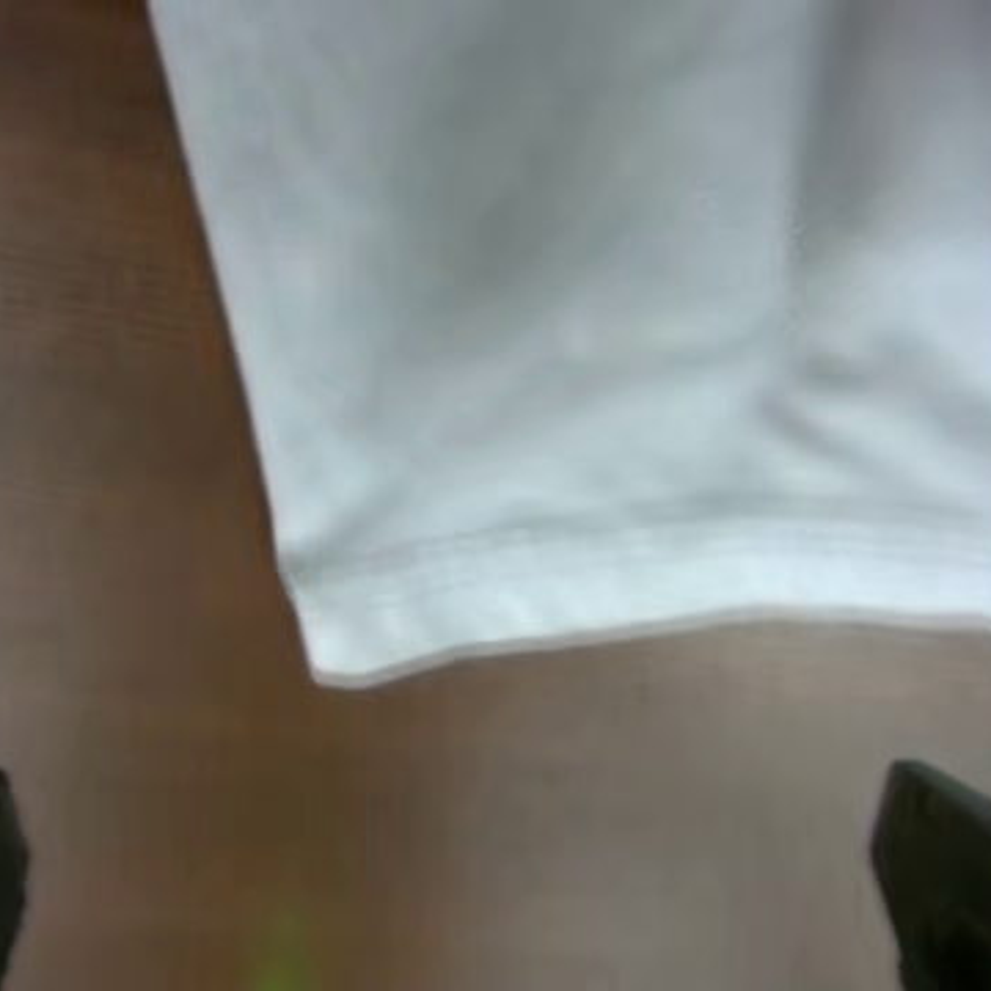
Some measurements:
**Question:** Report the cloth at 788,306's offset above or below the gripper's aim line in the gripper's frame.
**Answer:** 4.4 cm up.

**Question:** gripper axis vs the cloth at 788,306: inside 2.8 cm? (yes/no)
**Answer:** No.

